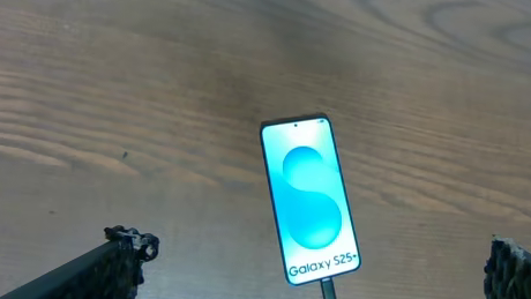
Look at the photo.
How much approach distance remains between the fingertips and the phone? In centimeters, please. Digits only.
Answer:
21.9
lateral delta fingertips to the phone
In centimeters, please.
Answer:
left: 0.4
